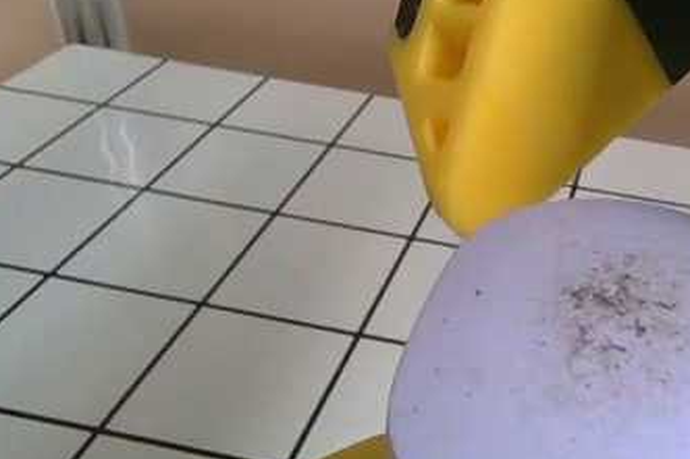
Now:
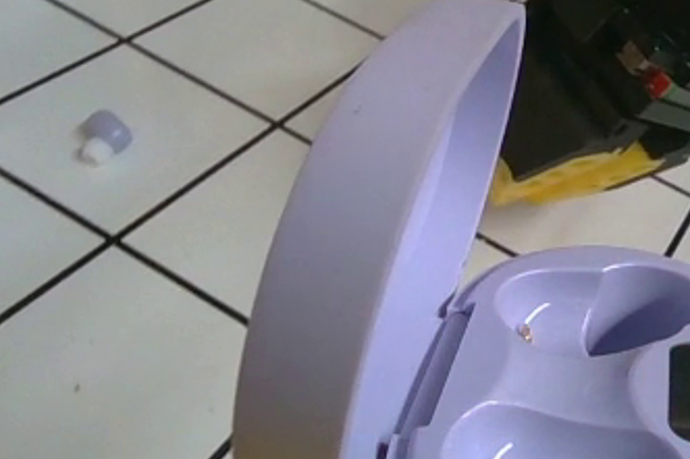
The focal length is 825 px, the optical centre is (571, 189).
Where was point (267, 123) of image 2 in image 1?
[87, 432]
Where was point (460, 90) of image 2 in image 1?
moved
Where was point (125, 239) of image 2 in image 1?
out of view
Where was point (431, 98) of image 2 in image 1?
moved
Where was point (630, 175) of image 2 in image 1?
hidden
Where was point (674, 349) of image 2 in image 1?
moved
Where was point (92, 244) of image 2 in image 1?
out of view
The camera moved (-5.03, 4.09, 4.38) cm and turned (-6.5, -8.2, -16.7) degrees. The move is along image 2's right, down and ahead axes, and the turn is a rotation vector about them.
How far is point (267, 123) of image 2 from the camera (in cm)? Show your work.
In image 1: (87, 432)
Lens distortion: small
Without the rotation = (87, 432) rotated by (6.5, 8.2, 16.7) degrees = (208, 202)
Shift in y = 202 - 123 = 79 px
Pixels from centre = 202 - 189 = 13 px
Depth = (focal length * move down - pixels from centre * move ahead) / shift = (825 * 4.09 - 13 * 4.38) / 79 = (3374.25 - 56.94) / 79 = 3317.31 / 79 = 42.0 cm
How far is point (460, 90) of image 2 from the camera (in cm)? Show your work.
In image 1: it moved, so can't triangulate
Estimated depth ≈ 6.6 cm
